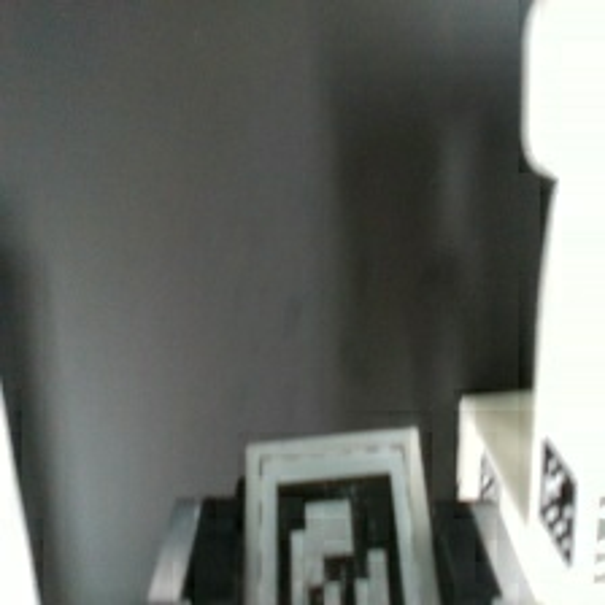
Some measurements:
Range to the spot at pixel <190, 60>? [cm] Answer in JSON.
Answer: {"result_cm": 21}
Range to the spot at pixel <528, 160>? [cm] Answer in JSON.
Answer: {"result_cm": 22}
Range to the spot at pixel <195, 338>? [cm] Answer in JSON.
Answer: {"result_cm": 23}
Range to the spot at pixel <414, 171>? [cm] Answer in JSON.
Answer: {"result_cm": 22}
